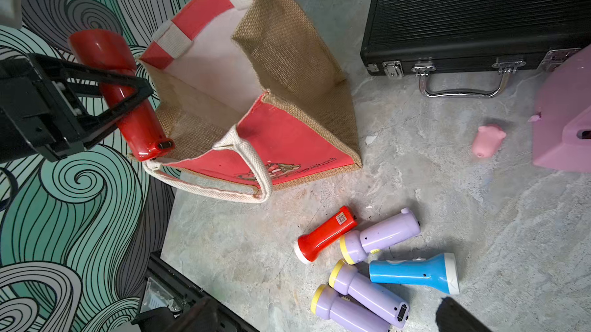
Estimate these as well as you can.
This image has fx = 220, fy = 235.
- Moving the red flashlight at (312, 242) and the soft woven off-white handle only sideways so that one eclipses the other as seen from the camera, which gets eclipsed, the red flashlight or the soft woven off-white handle?
- The red flashlight
- To push the soft woven off-white handle away from the gripper, which side of it should your hand go on, left or right, as seen from the camera?
- Right
- If the photo were flipped upside down, which of the soft woven off-white handle or the red flashlight would end up nearer the bottom edge?
- The soft woven off-white handle
- Suppose the image is rotated 180 degrees. Which of the red flashlight or the soft woven off-white handle would end up nearer the top edge?
- The red flashlight
